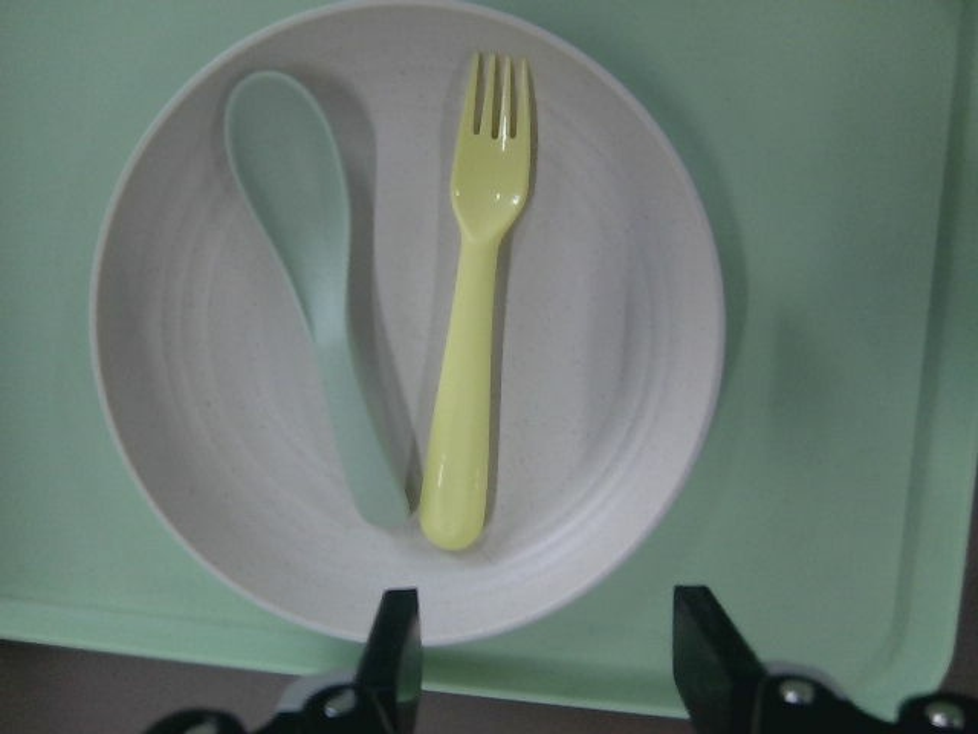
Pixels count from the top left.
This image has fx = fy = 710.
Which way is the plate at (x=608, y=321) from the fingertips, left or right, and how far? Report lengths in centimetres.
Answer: 3 centimetres right, roughly.
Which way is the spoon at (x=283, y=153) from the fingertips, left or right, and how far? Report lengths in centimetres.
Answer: 8 centimetres left, roughly.
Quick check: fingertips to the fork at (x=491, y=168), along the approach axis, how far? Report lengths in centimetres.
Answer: Roughly 8 centimetres ahead of the tips.
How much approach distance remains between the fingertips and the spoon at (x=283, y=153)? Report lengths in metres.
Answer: Estimated 0.08 metres.
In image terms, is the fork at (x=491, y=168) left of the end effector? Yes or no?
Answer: Yes.
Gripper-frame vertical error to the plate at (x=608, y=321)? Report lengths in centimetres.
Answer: Move the gripper 7 centimetres up.
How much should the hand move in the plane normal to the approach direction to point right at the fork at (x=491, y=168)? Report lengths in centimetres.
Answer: Move the gripper 1 centimetre left and 12 centimetres up.
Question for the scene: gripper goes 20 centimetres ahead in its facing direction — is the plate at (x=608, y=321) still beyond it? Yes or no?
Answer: No.
